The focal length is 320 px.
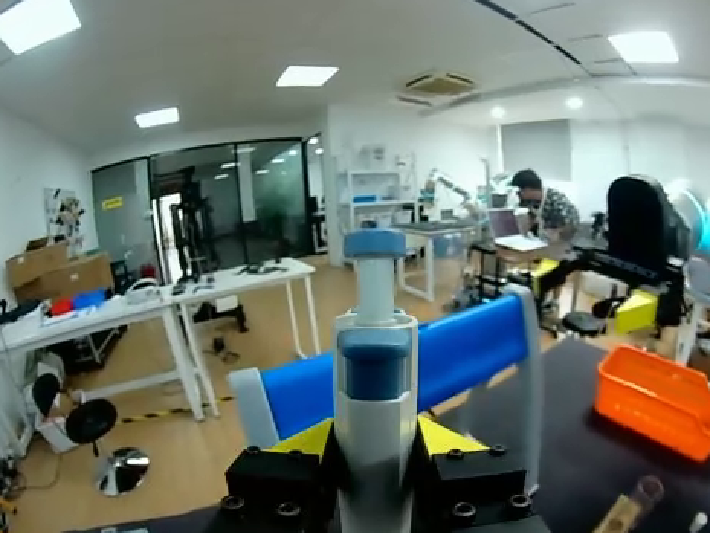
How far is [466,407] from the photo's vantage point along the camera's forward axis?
40.3 centimetres

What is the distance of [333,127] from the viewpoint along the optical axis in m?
4.605

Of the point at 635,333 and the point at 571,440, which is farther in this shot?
the point at 635,333

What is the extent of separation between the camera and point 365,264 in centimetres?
9.8

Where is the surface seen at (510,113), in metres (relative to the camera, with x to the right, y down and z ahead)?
(2.594, -2.693, 4.658)

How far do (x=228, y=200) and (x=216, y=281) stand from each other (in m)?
4.086

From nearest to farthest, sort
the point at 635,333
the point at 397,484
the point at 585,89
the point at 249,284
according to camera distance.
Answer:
the point at 397,484 < the point at 249,284 < the point at 635,333 < the point at 585,89

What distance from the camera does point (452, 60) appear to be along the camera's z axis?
2.913 metres

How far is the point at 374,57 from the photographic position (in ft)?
9.509

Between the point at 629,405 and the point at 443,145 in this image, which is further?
the point at 443,145

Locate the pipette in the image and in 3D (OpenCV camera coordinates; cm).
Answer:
(376,377), at (0.6, 3.2, 8.9)

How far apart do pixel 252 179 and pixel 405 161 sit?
2655 millimetres

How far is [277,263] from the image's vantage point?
1.990 meters

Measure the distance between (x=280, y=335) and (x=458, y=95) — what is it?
13.760 ft

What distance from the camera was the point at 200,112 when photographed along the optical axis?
3.909 metres

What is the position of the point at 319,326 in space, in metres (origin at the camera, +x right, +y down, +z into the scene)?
(-0.317, 0.531, 2.864)

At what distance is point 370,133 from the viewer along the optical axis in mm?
4833

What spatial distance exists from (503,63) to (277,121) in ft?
12.752
